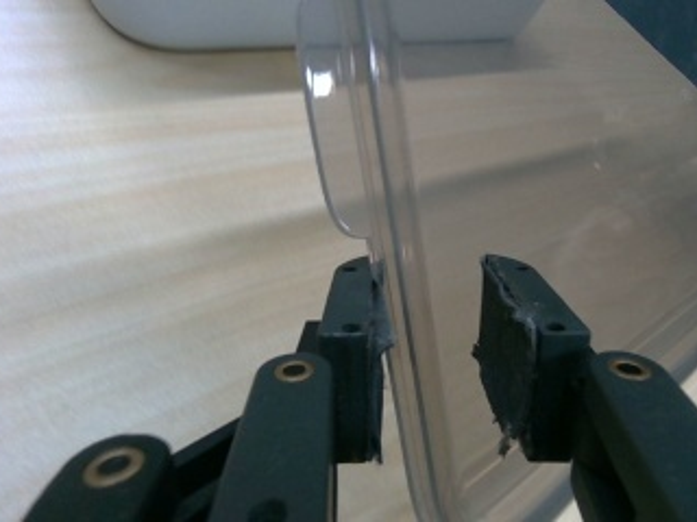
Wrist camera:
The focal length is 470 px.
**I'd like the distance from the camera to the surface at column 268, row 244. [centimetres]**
About 18.1 cm

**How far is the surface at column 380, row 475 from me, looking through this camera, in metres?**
About 0.141 m

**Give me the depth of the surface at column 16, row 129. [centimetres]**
About 17.5 cm

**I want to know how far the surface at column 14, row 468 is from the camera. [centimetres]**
About 12.1 cm

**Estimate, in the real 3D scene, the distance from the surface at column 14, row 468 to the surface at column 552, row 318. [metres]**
About 0.129 m

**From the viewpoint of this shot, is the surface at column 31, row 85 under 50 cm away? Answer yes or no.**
Yes

